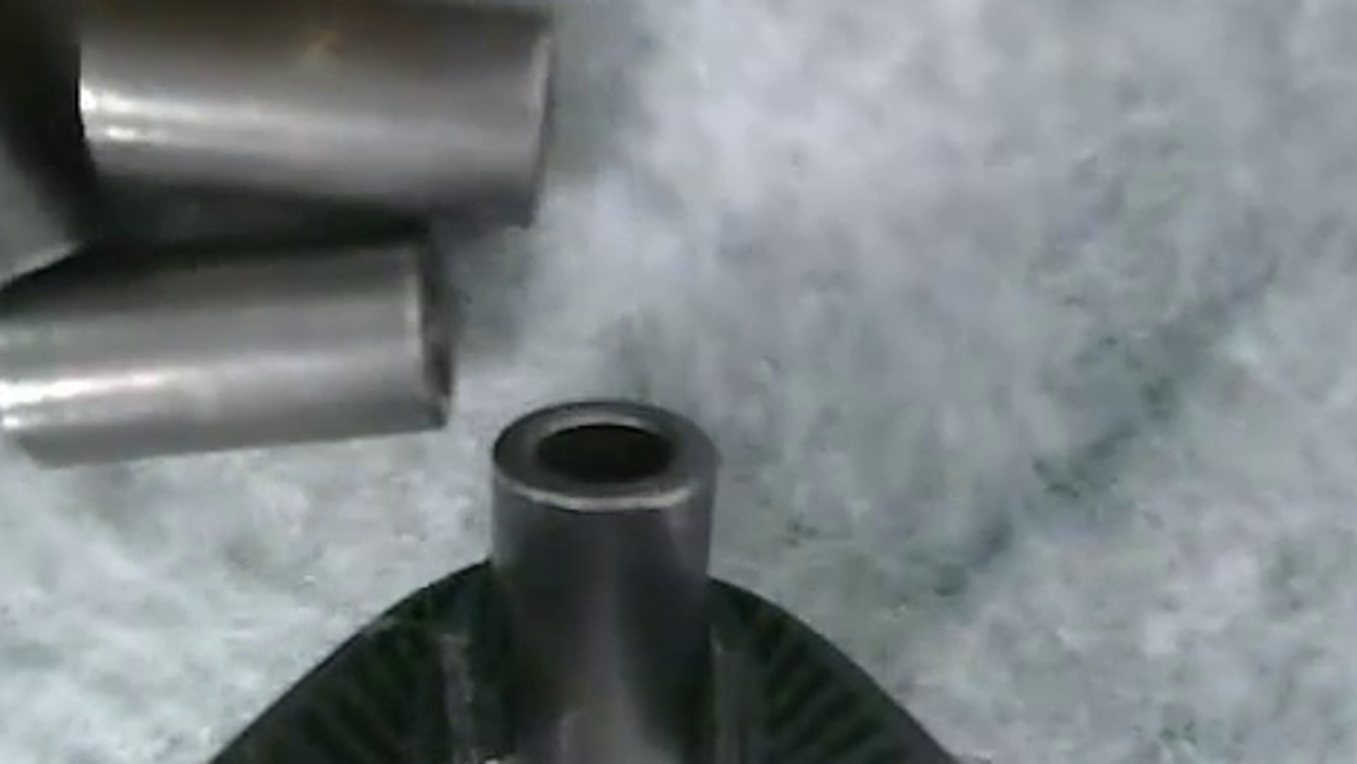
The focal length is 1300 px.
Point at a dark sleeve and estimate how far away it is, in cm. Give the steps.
Position in the image: (606, 522)
Endpoints: (514, 617), (708, 622)
Span in pixels = sqrt((708 - 514)**2 + (622 - 617)**2) = 194 px
Physical span ~ 1.6 cm
Depth = focal length * physical span / span in pixels = 1300 * 1.6 / 194 = 10.7 cm
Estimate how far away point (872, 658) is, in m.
0.131
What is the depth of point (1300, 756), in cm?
13.6
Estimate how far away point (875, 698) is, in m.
0.106
